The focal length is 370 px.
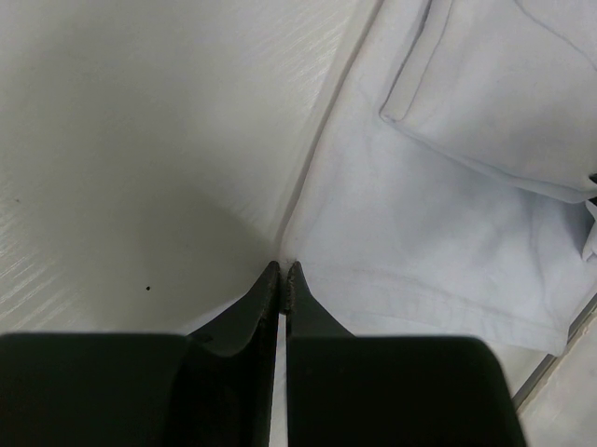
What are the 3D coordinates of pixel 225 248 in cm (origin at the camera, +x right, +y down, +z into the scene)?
(-2.7, 0.8, 13.6)

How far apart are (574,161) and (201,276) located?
20.3cm

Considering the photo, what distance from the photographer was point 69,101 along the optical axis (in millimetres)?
99

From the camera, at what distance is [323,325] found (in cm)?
8.4

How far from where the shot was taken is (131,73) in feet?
0.34

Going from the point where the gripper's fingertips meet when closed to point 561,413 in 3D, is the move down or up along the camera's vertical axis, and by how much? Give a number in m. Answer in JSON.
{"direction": "down", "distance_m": 0.182}

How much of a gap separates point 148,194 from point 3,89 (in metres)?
0.04

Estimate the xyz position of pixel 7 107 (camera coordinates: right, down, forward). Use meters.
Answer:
(-0.075, -0.031, 0.094)

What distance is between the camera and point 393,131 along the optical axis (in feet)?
0.51

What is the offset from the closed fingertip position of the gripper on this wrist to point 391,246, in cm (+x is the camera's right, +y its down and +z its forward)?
(5.1, -0.7, 2.8)

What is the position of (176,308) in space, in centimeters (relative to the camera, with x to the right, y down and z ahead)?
(-4.5, 3.0, 13.4)

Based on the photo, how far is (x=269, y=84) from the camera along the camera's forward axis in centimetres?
12.4

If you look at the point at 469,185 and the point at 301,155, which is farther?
the point at 469,185

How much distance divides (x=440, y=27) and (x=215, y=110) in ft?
0.34

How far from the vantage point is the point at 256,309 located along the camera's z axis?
3.72 inches

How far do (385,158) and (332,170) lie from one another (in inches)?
1.12

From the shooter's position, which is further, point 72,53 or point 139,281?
point 139,281

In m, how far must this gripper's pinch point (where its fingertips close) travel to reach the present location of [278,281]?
0.02

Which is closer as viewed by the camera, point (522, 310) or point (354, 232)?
point (354, 232)

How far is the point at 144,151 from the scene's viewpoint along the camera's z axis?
113mm

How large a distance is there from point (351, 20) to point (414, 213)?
0.09 meters

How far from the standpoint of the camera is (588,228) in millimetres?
278

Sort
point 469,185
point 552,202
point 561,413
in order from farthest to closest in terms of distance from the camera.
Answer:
point 561,413 → point 552,202 → point 469,185

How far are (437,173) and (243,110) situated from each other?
102 mm

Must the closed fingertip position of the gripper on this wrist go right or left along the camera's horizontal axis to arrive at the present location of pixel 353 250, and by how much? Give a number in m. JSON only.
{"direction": "right", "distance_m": 0.031}

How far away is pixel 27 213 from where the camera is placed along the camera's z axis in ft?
0.34

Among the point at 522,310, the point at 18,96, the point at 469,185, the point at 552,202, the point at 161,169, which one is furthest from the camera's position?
the point at 522,310
